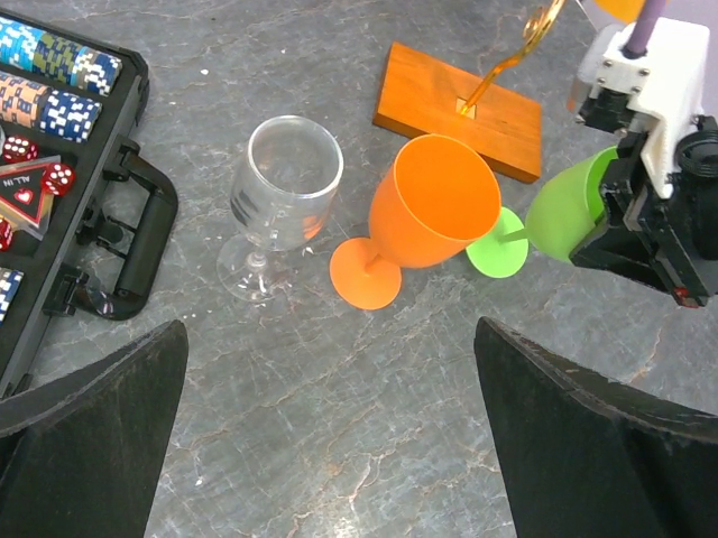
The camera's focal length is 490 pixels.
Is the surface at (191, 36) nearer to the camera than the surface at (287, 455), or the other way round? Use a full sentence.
Measured from the camera, the closer of the surface at (287, 455) and the surface at (191, 36) is the surface at (287, 455).

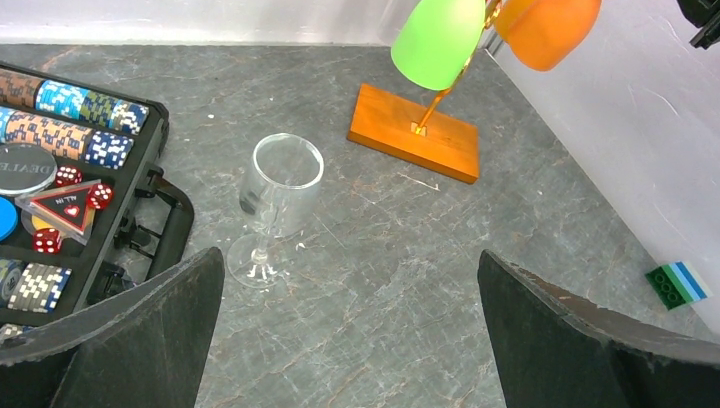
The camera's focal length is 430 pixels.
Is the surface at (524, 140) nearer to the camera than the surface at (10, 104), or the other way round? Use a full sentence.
Measured from the camera, the closer of the surface at (10, 104) and the surface at (524, 140) is the surface at (10, 104).

